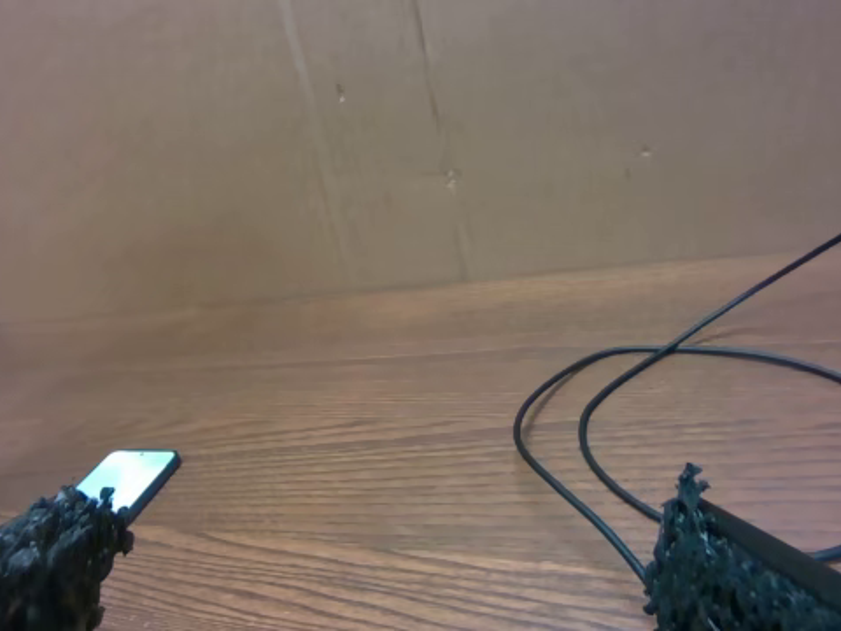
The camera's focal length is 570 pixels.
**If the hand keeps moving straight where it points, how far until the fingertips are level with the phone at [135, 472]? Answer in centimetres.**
28.2

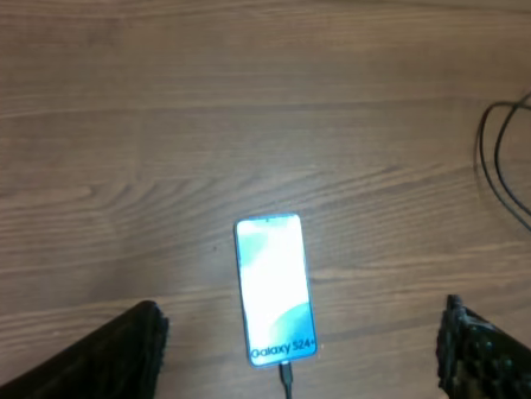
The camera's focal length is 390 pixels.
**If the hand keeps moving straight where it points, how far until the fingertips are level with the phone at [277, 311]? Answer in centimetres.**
24.9

